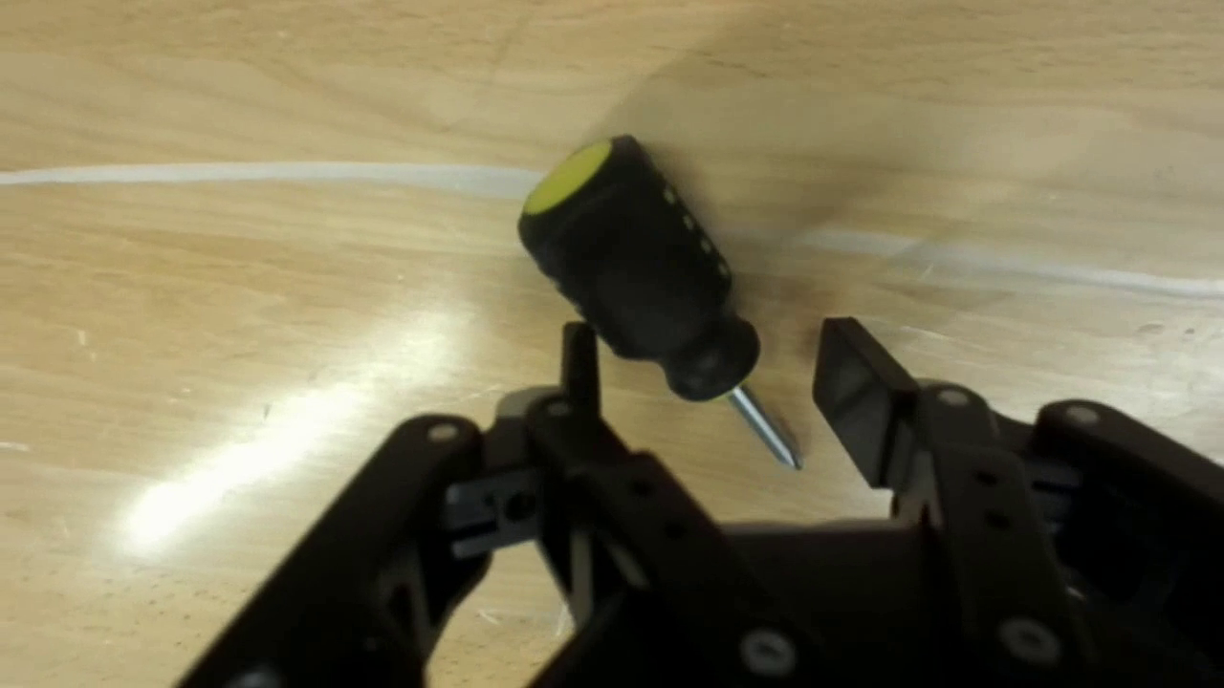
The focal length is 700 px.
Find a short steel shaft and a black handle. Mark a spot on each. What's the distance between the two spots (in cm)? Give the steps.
Short steel shaft: at (766, 427), depth ~ 18.6 cm
Black handle: at (660, 283), depth ~ 15.4 cm
Difference in the image plane ~ 4.7 cm
Depth difference = 18.6 - 15.4 = 3.2 cm
Straight-line distance = sqrt(difference in the image plane**2 + depth difference**2) = sqrt(4.7**2 + 3.2**2) = 5.7 cm
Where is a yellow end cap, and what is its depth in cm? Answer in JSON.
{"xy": [566, 178], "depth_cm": 15.5}
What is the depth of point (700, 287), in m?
0.156
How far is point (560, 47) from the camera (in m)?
0.156
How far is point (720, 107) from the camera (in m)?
0.159
